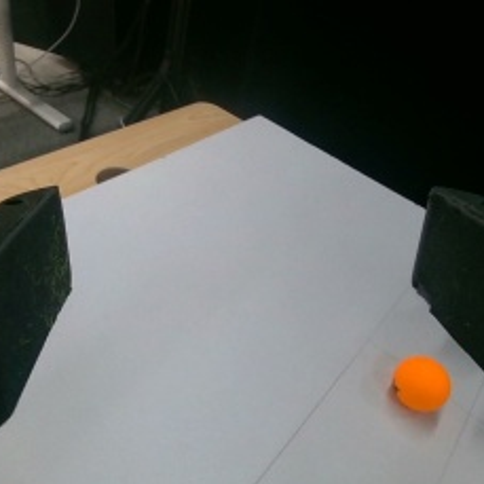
| the ball width estimate | 4 centimeters |
| range to the ball | 33 centimeters |
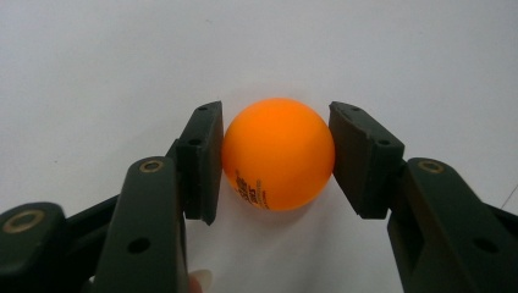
| the orange ball width estimate | 4 centimeters |
| range to the orange ball | 8 centimeters |
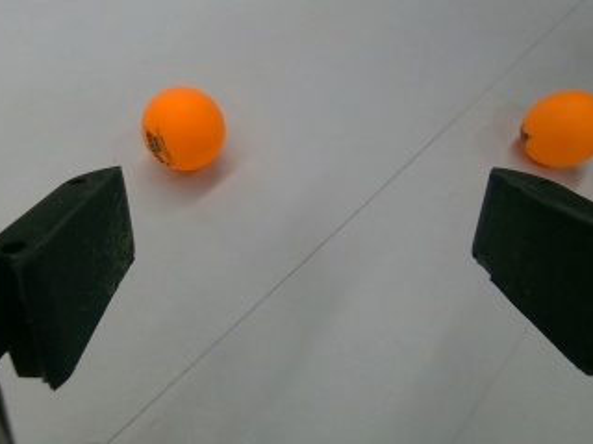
| the printed ball width estimate | 4 centimeters |
| range to the printed ball | 18 centimeters |
